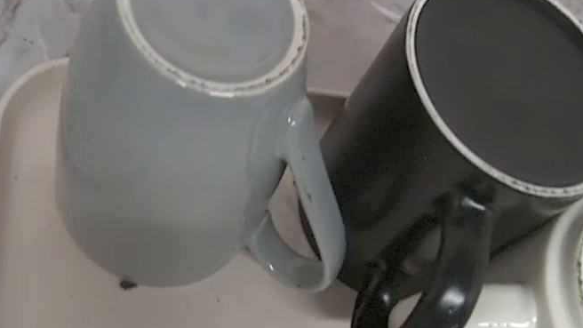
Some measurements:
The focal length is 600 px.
**Is a small rightward camera yaw a good way to centre the black mug?**
yes

**In photo terms, if a rope tied to the black mug is pulled leftwards, does the black mug move away from the centre or toward the centre?**
toward the centre

